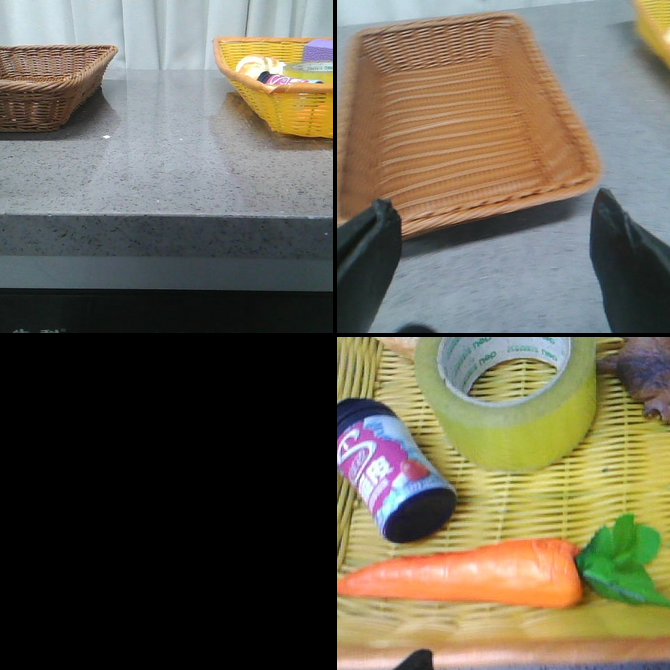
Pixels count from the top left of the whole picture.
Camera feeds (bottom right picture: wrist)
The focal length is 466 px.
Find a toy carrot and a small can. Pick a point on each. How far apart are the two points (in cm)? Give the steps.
Toy carrot: at (463, 573), depth ≈ 25.3 cm
Small can: at (387, 467), depth ≈ 26.1 cm
Offset in the image plane ≈ 7.3 cm
Depth offset = 26.1 - 25.3 = 0.8 cm
Total distance = √(offset in the image plane² + depth offset²) = √(7.3² + 0.8²) = 7.3 cm
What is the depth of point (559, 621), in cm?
24.2
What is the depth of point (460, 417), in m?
0.272
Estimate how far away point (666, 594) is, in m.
0.274
